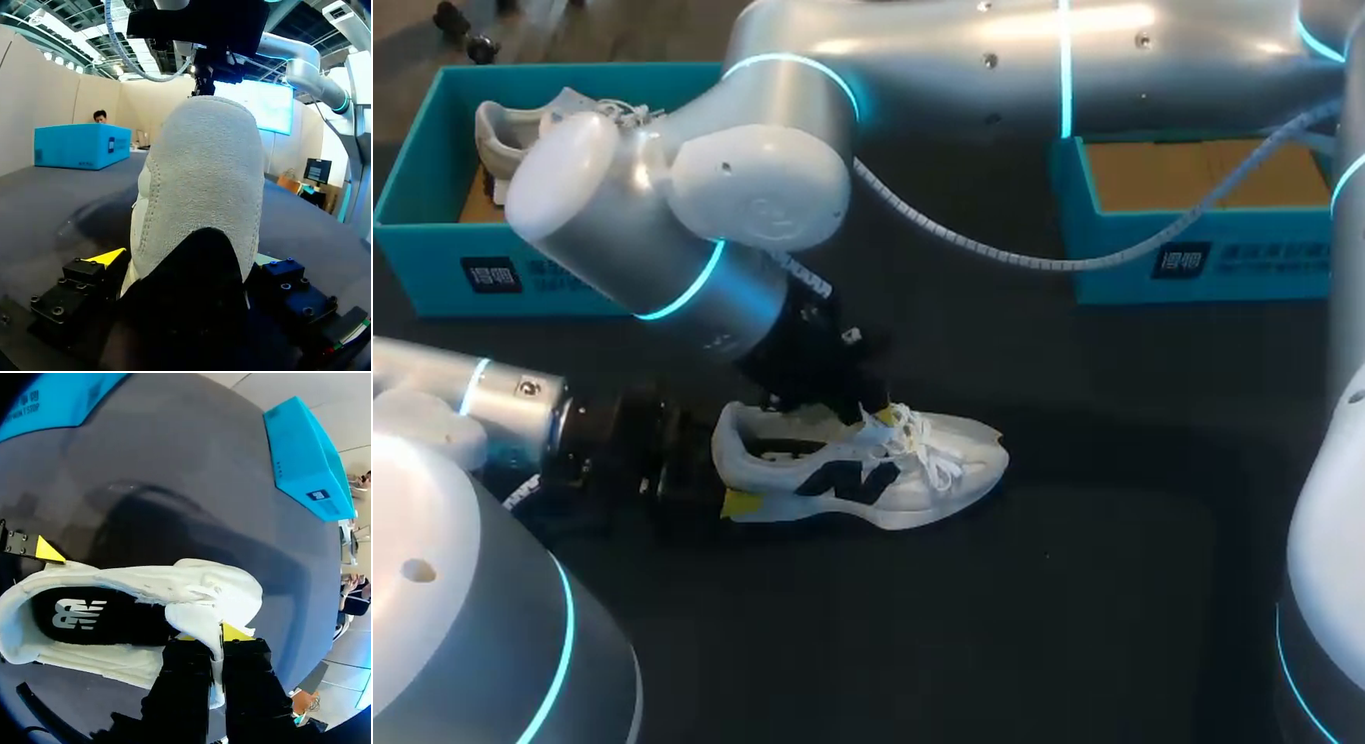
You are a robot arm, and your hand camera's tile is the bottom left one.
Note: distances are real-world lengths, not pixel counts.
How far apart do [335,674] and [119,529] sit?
2260 millimetres

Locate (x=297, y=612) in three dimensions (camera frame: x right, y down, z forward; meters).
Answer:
(0.288, 0.143, 0.339)

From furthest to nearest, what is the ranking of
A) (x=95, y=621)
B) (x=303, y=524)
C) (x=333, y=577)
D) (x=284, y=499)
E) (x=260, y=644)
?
(x=333, y=577), (x=303, y=524), (x=284, y=499), (x=95, y=621), (x=260, y=644)

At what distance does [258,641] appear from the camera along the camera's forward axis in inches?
3.22

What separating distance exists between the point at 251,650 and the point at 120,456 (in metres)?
0.250

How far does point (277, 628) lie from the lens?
29.9 cm

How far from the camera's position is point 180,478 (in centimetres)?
21.6

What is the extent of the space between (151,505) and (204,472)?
10.4cm

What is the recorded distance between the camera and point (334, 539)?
0.520 meters

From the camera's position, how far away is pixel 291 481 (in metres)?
0.275

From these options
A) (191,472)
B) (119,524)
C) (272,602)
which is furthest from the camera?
(272,602)

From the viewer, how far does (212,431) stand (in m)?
0.243

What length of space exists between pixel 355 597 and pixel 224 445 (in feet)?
5.091

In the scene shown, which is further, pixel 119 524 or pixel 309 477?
pixel 309 477

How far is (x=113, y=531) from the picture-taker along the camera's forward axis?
17.9 cm

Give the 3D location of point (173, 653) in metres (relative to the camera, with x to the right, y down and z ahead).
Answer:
(-0.009, 0.053, 0.081)

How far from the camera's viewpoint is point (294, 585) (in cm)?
33.2

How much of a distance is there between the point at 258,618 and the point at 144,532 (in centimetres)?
24.5

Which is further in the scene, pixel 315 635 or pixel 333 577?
pixel 333 577

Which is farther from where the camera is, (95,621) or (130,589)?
(95,621)

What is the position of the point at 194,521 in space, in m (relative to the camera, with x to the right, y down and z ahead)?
(0.011, -0.052, 0.223)

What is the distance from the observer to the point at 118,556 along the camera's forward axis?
0.595 feet

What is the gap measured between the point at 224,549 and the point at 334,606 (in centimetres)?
74.5
